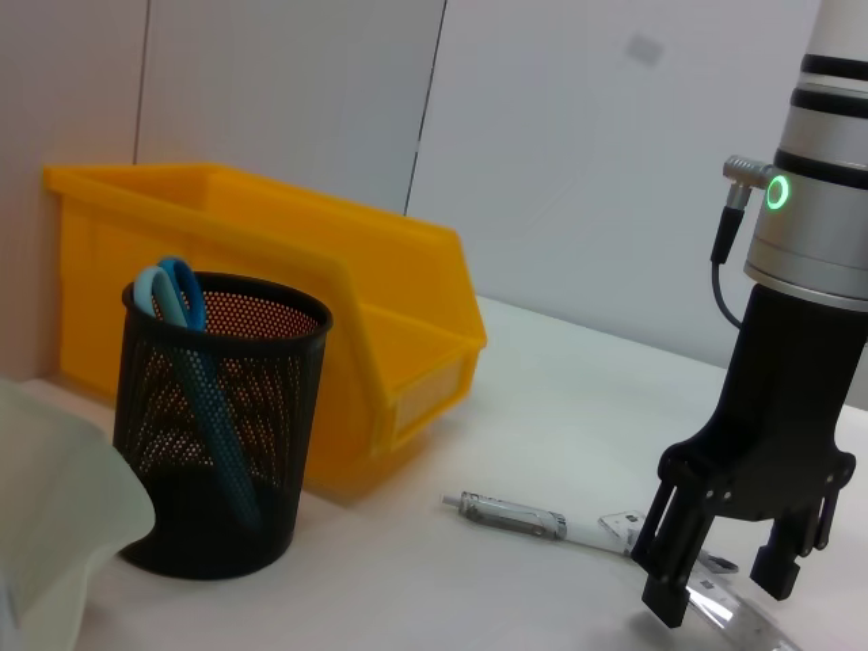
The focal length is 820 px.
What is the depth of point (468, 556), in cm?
38.3
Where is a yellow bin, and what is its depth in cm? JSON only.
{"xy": [389, 274], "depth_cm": 50.9}
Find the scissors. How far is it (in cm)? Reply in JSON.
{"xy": [170, 281], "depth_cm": 33.2}
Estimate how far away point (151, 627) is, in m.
0.30
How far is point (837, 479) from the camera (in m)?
0.33
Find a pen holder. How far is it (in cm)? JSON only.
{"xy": [219, 400], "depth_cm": 30.9}
